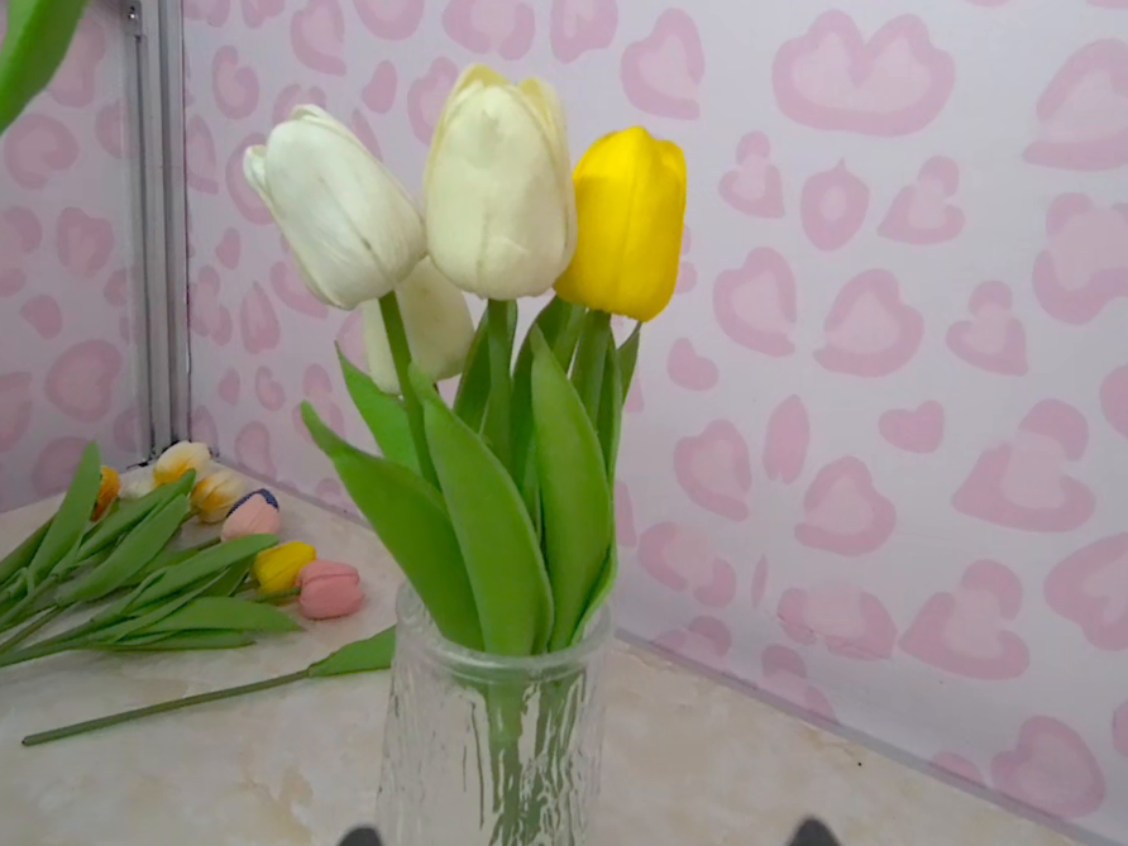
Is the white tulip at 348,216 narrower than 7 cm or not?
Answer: yes
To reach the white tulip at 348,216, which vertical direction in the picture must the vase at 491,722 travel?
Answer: up
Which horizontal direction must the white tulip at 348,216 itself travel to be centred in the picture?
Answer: right
